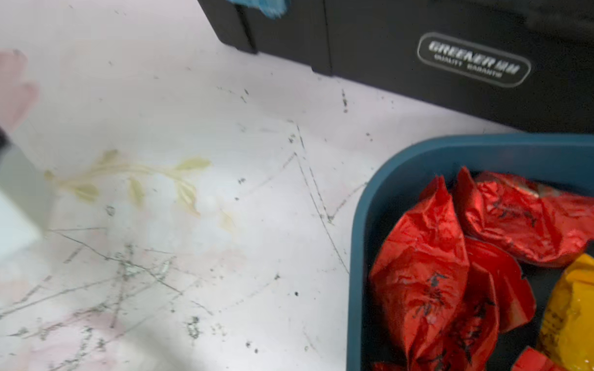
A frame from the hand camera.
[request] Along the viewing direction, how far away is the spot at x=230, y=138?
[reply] 26.4 cm
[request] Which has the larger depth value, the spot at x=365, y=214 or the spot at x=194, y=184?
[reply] The spot at x=194, y=184
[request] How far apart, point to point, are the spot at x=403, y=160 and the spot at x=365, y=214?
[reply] 3.2 cm
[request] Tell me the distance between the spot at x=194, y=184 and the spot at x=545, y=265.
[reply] 22.6 cm
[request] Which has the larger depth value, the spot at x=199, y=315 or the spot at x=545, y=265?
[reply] The spot at x=199, y=315
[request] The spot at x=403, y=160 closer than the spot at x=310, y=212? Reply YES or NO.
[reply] YES
